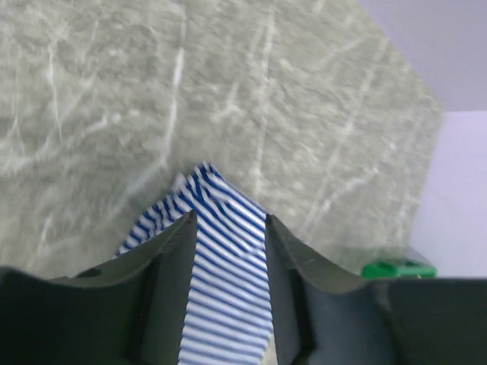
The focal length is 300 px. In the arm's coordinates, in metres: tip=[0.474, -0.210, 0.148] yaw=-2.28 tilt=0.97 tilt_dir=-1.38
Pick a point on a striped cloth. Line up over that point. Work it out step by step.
Striped cloth: pixel (227, 330)
Spot straight below the gripper: (131, 183)
Gap right in the image ≈ 0.100 m
Gap up in the image ≈ -0.184 m
Image right, in the arm's axes = (cos(yaw), sin(yaw)) = (cos(-2.28), sin(-2.28)) = (-0.651, -0.759)
Image up, in the arm's axes = (-sin(yaw), cos(yaw)) = (0.759, -0.651)
Move = gap right · image right + gap up · image up = 0.100 · (-0.651, -0.759) + (-0.184) · (0.759, -0.651) = (-0.205, 0.044) m
Goal = tip + move = (0.474, -0.210) + (-0.205, 0.044) = (0.269, -0.166) m
Length of the move = √((-0.205)² + 0.044²) = 0.210 m
Lined up before the move (within 0.02 m)? 0.210 ≥ 0.02, so no
